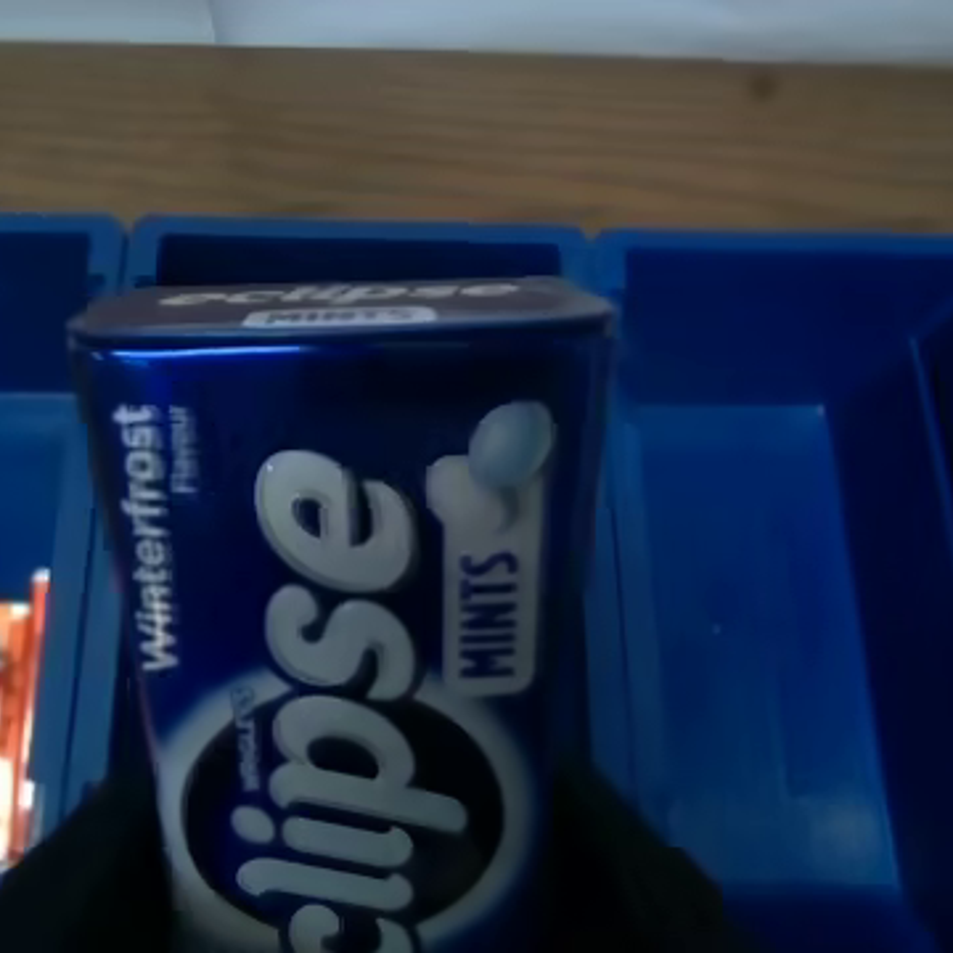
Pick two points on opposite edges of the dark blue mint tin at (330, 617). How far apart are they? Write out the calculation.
Physical size ≈ 3.3 cm
Endpoints: (125, 622), (578, 613)
Apparent size = sqrt((578 - 125)^2 + (622 - 613)^2) = 453 px
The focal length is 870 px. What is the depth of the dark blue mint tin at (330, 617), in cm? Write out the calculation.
Depth = focal length * physical size / apparent size = 870 * 3.3 / 453 = 6.3 cm
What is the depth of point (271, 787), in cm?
6.5
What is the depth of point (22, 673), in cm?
21.4
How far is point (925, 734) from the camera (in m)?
0.209
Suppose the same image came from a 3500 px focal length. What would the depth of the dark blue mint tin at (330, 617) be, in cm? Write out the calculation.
Depth = focal length * physical size / apparent size = 3500 * 3.3 / 453 = 25.5 cm
